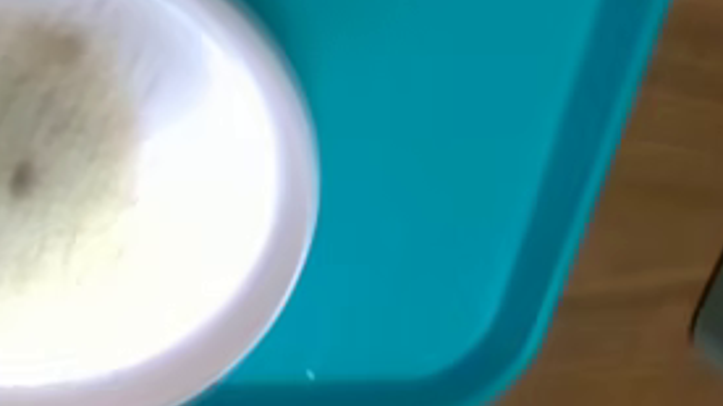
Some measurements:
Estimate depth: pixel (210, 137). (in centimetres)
About 27.5 cm.
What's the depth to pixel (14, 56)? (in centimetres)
About 24.4 cm.
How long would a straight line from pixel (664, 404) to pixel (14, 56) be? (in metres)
About 0.336 m.
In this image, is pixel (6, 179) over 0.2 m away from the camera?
Yes.
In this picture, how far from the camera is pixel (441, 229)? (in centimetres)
About 33.3 cm.
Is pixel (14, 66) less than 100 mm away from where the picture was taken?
No.
